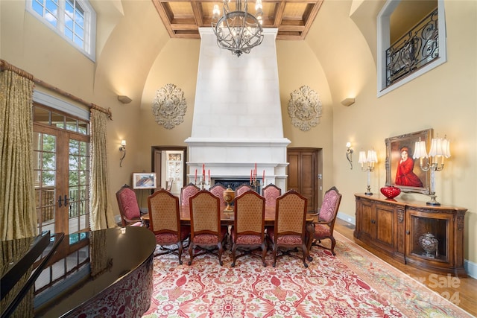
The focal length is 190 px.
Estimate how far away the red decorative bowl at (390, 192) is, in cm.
314.3
